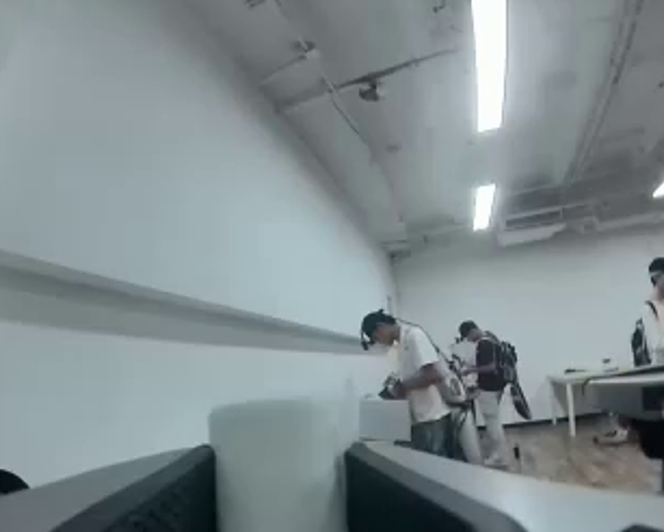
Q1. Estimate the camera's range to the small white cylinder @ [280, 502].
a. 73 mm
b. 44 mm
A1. a. 73 mm

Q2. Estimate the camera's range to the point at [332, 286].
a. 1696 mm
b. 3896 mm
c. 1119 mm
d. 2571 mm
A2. d. 2571 mm

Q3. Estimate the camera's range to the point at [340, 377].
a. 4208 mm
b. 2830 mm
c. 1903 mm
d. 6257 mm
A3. b. 2830 mm

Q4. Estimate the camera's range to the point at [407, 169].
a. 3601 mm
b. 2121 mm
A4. a. 3601 mm

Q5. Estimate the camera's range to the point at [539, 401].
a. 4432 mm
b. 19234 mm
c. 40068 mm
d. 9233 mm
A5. a. 4432 mm

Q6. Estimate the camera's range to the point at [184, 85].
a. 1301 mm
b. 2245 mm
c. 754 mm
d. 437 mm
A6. a. 1301 mm

